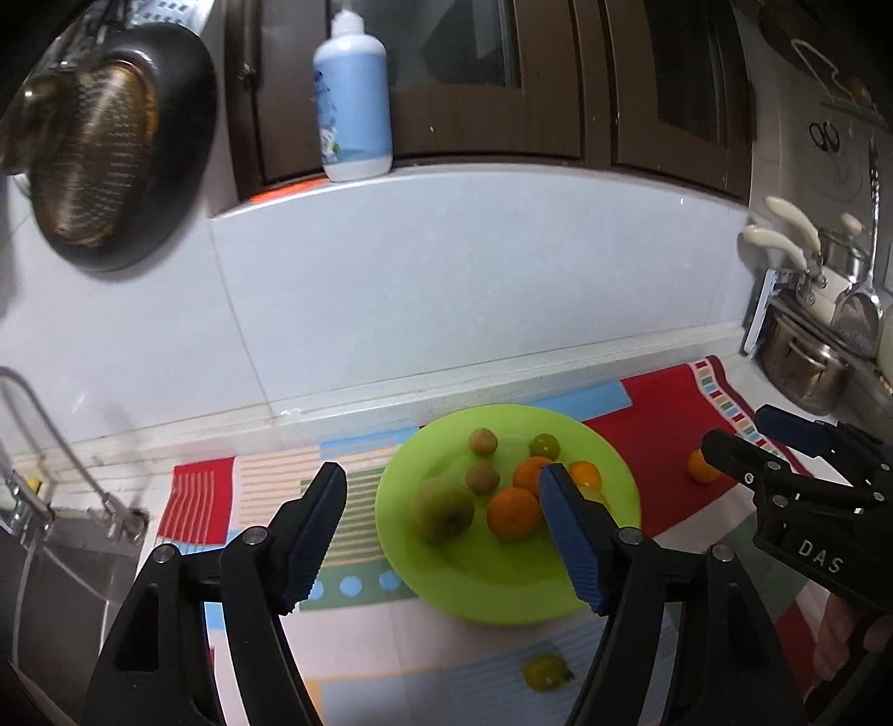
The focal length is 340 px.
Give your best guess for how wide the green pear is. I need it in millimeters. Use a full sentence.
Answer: The green pear is roughly 48 millimetres across.
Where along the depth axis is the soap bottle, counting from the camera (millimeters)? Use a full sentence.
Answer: The soap bottle lies at roughly 185 millimetres from the camera.
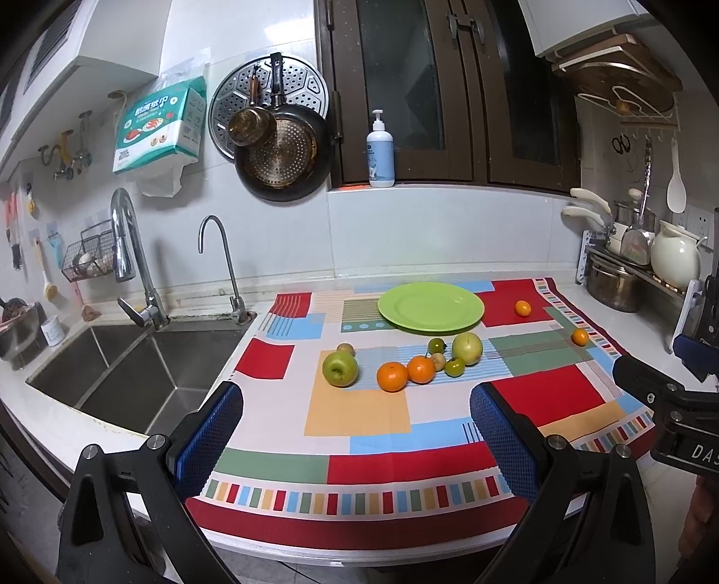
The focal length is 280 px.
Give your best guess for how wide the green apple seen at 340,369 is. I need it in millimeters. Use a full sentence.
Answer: The green apple seen at 340,369 is roughly 48 millimetres across.
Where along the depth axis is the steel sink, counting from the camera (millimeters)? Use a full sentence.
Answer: The steel sink lies at roughly 442 millimetres from the camera.
